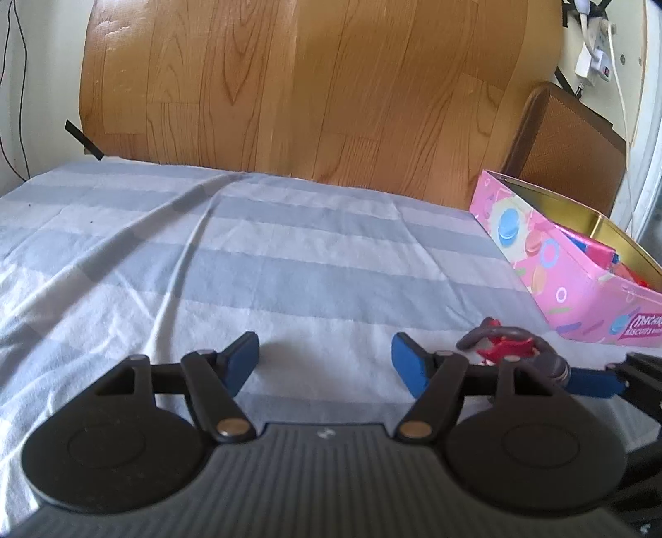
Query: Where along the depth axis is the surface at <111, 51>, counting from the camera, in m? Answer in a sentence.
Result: Seen from the camera, the surface at <111, 51> lies at a depth of 0.30 m.
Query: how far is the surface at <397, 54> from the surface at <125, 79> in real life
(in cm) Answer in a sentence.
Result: The Euclidean distance from the surface at <125, 79> to the surface at <397, 54> measures 41 cm.
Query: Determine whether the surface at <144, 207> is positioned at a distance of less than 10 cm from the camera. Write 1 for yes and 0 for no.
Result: 0
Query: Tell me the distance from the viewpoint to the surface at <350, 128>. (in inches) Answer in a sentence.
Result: Seen from the camera, the surface at <350, 128> lies at a depth of 16 in.
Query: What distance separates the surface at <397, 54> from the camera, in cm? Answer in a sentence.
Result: Along the camera's viewing axis, the surface at <397, 54> is 34 cm out.
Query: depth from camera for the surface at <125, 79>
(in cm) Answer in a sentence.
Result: The z-distance from the camera to the surface at <125, 79> is 34 cm.
